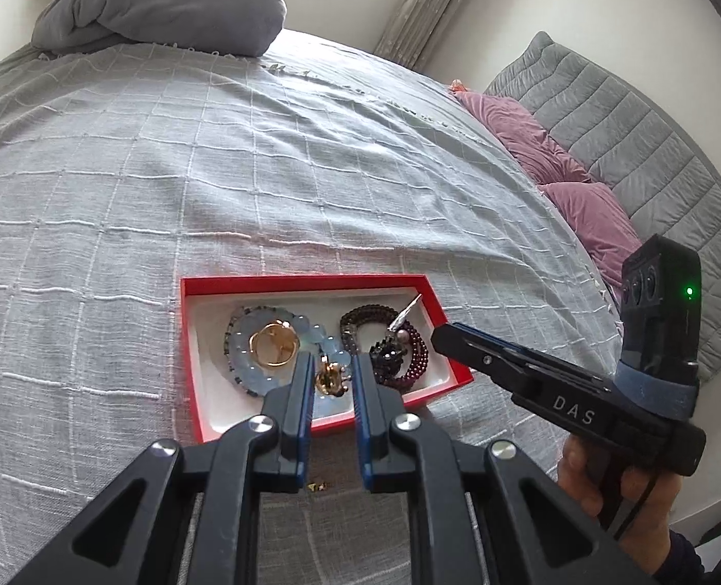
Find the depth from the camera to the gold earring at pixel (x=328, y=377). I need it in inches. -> 4.9
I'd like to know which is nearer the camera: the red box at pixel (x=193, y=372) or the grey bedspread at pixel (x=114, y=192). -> red box
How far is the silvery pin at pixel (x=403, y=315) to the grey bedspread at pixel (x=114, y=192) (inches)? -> 10.9
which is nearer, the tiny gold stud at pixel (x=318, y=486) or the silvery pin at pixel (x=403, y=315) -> tiny gold stud
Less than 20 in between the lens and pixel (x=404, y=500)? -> Yes.
